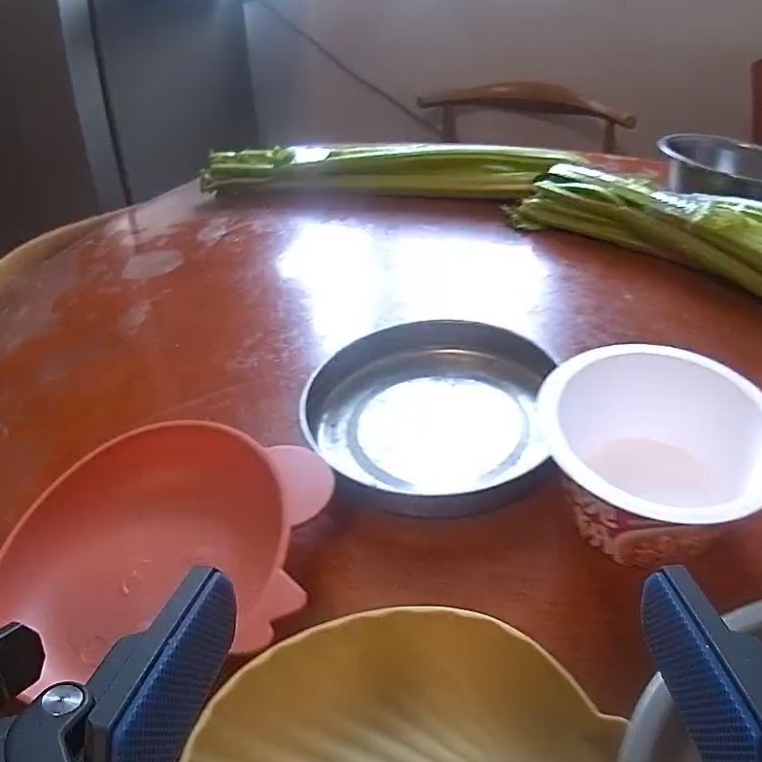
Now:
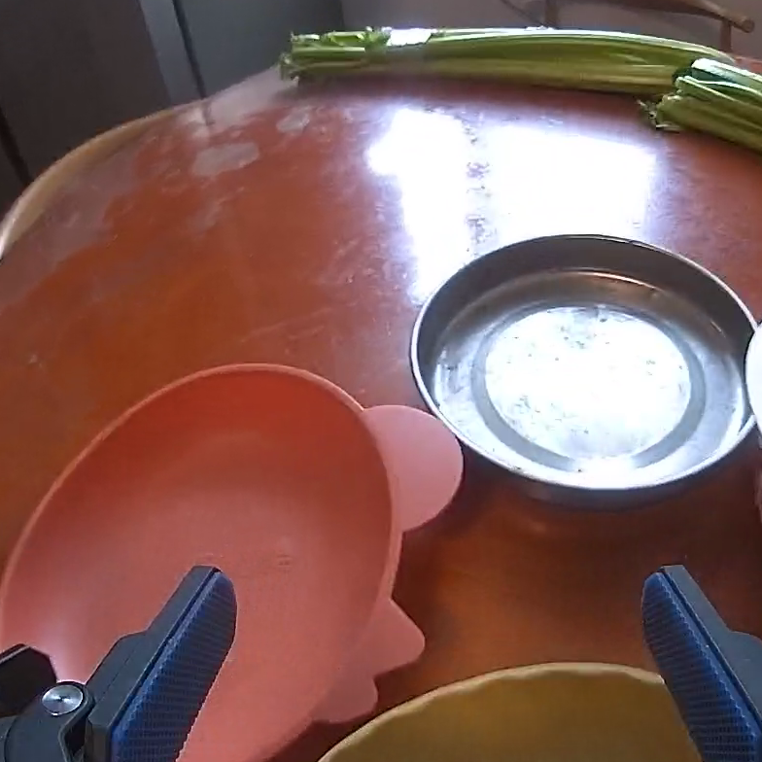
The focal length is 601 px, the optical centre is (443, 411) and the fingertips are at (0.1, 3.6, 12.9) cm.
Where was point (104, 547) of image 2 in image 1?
[64, 562]
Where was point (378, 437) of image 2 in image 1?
[273, 465]
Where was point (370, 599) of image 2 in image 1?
[266, 574]
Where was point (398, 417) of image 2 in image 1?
[289, 453]
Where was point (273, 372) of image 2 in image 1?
[195, 426]
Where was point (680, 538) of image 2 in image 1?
[506, 531]
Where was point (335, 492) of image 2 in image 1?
[241, 506]
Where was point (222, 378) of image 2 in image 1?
[155, 432]
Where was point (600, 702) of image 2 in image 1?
[434, 636]
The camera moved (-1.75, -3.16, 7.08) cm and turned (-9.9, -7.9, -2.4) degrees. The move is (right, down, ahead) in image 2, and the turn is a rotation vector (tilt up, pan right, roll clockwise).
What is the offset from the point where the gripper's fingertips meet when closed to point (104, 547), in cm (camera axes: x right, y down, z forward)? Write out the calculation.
In image 1: (64, 562)
Lens distortion: large, but it has little effect on this depth
With the camera's turn undone = (64, 562) rotated by (9.9, 7.9, 2.4) degrees = (175, 436)
Shift in y = 436 - 547 = -111 px
Pixels from centre = 436 - 411 = 25 px
Depth = (focal length * move down - pixels from centre * move ahead) / shift = (601 * (-3.16) - 25 * 7.08) / (-111) = (-1899.16 - 177) / (-111) = -2076.16 / (-111) = 18.7 cm
Right of the camera ~ -12.2 cm
Down from the camera ~ 4.9 cm
From the fingertips = (right, down, depth) - fingertips = (-12.2, 4.9, 18.7) - (0.1, 3.6, 12.9) = (-12.3, 1.3, 5.8) cm
Between the fingers? no
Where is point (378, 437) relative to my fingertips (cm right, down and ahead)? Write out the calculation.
In image 1: (273, 465)
Lens distortion: small
With the camera's turn undone = (273, 465) rotated by (9.9, 7.9, 2.4) degrees = (360, 355)
Shift in y = 355 - 437 = -82 px
Pixels from centre = 355 - 411 = -56 px
Depth = (focal length * move down - pixels from centre * move ahead) / shift = (601 * (-3.16) - (-56) * 7.08) / (-82) = (-1899.16 - (-396.48)) / (-82) = -1502.68 / (-82) = 18.3 cm
Right of the camera = (x - centre x) * depth / focal length = (378 - 443) * 18.3 / 601 = -2.0 cm
Down from the camera = (y - centre y) * depth / focal length = (437 - 411) * 18.3 / 601 = 0.8 cm
From the fingertips = (right, down, depth) - fingertips = (-2.0, 0.8, 18.3) - (0.1, 3.6, 12.9) = (-2.1, -2.8, 5.4) cm
Between the fingers? no
